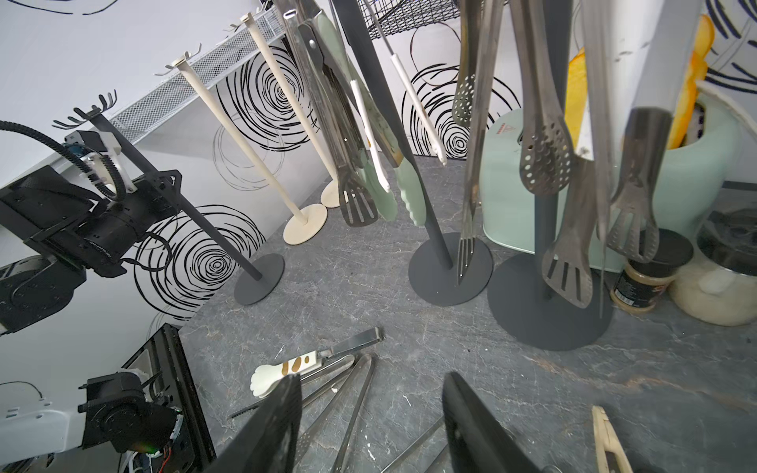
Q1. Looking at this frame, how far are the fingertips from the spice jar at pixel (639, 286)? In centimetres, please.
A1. 33.6 cm

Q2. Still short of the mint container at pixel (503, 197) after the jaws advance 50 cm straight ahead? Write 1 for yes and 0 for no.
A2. 0

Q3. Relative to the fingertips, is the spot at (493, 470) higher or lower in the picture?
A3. lower

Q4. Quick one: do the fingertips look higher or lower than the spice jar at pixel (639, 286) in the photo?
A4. lower

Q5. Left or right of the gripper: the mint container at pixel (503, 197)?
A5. right

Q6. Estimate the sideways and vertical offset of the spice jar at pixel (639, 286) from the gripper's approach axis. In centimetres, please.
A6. right by 28.1 cm / down by 8.0 cm

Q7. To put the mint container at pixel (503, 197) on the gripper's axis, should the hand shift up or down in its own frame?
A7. down

